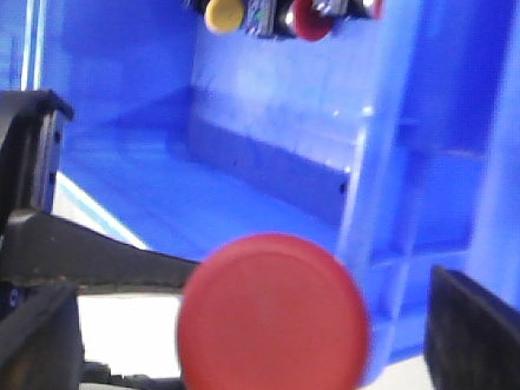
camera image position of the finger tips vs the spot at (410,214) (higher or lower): lower
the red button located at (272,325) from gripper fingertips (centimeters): 0.4
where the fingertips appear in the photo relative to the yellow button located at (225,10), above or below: below
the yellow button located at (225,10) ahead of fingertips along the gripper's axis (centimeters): 42.0
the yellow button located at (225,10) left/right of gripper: left
